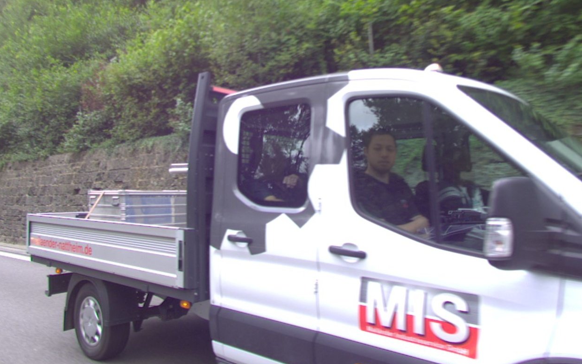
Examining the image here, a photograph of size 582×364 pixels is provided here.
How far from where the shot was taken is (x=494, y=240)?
2.41 m

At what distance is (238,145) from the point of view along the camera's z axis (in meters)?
3.13

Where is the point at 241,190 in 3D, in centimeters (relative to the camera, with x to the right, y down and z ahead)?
(-33, 5, 309)

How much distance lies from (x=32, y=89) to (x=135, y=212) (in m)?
15.7

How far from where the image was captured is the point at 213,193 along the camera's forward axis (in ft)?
11.4

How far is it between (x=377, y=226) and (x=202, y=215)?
131 cm

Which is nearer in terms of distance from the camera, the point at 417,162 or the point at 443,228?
the point at 443,228

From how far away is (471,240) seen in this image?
94.7 inches

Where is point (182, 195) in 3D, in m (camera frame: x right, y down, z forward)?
(-0.79, 0.09, 3.40)

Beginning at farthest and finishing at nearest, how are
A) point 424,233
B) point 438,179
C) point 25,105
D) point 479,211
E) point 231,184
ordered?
point 25,105 > point 438,179 > point 479,211 > point 231,184 > point 424,233

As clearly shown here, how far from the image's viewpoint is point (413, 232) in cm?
235

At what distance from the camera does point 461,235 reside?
239 centimetres

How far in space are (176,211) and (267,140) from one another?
96 centimetres

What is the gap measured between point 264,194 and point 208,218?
0.51 meters

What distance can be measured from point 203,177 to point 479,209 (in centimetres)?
213

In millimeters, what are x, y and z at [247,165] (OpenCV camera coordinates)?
(-294, -108, 3135)

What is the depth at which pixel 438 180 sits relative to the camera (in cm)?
396

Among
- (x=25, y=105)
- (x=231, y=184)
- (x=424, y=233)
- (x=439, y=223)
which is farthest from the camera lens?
(x=25, y=105)

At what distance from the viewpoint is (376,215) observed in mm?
2520

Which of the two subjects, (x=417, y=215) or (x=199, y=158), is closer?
(x=417, y=215)

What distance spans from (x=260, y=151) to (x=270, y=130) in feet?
0.51

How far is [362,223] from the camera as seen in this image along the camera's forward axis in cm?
248

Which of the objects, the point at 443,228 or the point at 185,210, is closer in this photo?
the point at 443,228
